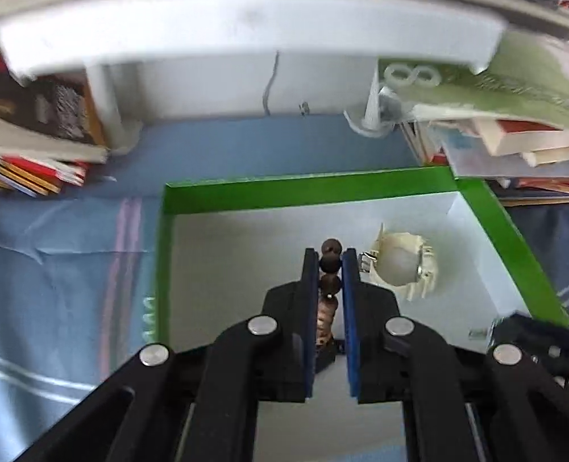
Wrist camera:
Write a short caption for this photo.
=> A black gripper reaches over a green-rimmed white tray toward brown beads, with a pale ring-shaped object nearby.
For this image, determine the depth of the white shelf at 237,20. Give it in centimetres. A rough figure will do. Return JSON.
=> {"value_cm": 12}
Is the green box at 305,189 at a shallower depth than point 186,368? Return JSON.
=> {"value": false}
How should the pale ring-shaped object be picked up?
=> Gently, by one side of the ring.
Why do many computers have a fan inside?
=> The fan moves air over hot parts so they don't overheat.
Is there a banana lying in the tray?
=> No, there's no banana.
